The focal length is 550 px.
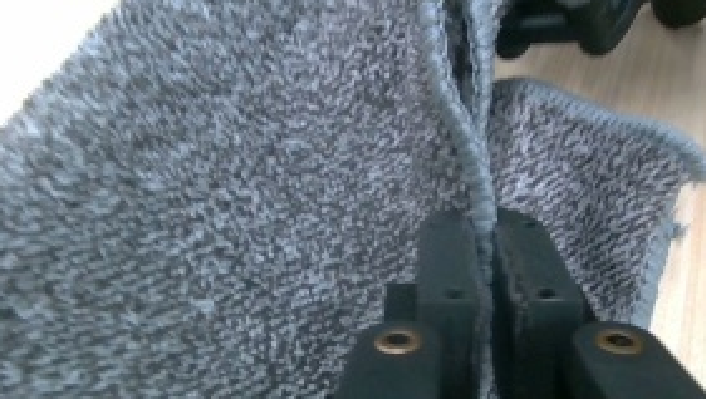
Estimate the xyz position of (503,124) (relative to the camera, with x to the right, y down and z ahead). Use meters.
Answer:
(0.044, -0.022, 0.154)

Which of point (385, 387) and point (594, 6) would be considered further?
point (594, 6)

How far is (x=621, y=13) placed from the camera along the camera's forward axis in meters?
0.116

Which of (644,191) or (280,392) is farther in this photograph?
(644,191)

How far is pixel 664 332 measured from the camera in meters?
0.128

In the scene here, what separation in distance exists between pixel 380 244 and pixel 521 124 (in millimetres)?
61

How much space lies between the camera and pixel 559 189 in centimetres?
14.2

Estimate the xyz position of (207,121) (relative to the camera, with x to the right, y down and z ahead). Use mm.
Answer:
(-38, -21, 151)

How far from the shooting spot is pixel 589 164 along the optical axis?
0.145 metres

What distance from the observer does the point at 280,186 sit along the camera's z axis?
13.3cm

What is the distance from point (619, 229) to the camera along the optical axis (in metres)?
0.134

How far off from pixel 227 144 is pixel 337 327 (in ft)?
0.208

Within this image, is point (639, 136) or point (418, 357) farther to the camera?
point (639, 136)

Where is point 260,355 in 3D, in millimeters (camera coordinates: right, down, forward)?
(-17, 29, 104)

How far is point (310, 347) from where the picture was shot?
0.106 meters

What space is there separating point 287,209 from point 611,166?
0.291ft

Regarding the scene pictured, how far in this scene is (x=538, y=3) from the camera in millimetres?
121

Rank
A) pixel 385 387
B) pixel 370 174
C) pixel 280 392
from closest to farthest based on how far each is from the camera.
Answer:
pixel 385 387, pixel 280 392, pixel 370 174

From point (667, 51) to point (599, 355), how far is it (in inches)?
6.85

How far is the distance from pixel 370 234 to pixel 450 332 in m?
0.053

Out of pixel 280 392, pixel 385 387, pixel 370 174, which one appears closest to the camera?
pixel 385 387

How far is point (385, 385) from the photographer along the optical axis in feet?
0.199

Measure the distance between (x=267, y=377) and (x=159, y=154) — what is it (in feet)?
0.231
